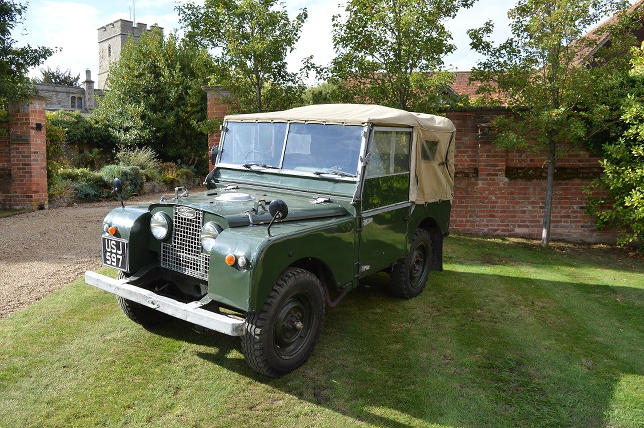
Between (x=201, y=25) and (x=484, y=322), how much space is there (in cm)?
728

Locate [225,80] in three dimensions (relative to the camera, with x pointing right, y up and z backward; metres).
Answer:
(-1.82, 2.52, -9.12)

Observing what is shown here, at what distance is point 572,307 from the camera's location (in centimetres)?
588

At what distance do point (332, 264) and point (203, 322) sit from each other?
1.22 metres

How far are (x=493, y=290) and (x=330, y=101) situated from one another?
16.9 ft

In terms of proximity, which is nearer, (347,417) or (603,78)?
(347,417)

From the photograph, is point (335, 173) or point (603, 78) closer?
point (335, 173)

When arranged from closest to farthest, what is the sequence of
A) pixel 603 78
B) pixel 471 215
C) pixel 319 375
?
pixel 319 375 < pixel 603 78 < pixel 471 215

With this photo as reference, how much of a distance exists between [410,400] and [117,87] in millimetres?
19216

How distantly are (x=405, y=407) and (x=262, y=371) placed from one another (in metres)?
1.10

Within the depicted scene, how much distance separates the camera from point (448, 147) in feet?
21.1

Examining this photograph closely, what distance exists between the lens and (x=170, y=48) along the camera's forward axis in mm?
19719

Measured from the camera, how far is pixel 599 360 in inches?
175

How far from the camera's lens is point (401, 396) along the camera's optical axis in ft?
12.2

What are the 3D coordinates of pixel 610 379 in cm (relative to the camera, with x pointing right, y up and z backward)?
(243, -140, -408)

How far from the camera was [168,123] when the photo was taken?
1908 centimetres

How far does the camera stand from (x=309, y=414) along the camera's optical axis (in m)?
3.43

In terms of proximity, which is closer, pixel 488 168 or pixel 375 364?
pixel 375 364

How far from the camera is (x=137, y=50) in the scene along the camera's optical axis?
19.4 metres

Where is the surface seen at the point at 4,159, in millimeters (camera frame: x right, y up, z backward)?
(-7143, 1219, -10883)

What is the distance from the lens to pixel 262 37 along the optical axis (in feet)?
29.1

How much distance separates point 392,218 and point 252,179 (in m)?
1.51

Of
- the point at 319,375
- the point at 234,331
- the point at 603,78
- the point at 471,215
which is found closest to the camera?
the point at 234,331
